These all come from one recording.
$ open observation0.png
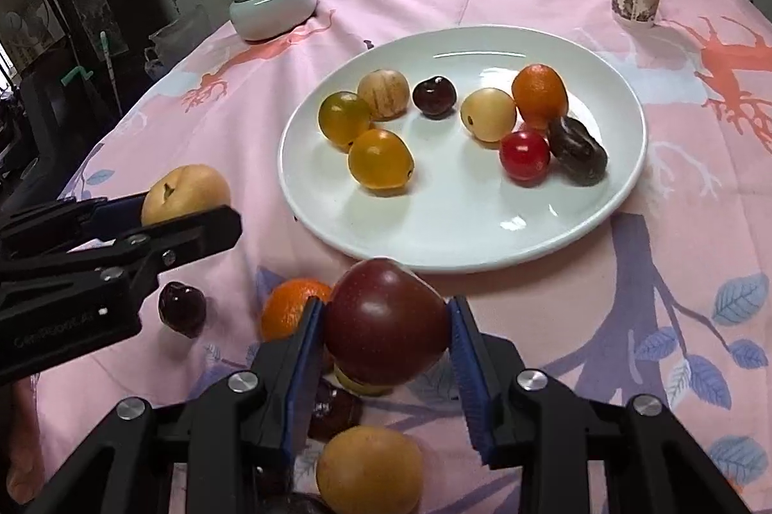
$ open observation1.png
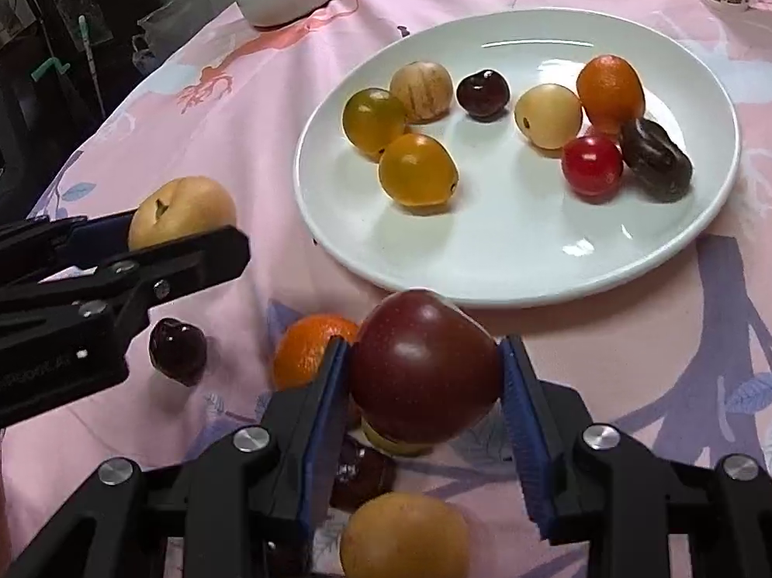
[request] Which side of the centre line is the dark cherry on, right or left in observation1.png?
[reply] left
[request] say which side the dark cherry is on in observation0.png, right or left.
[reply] left
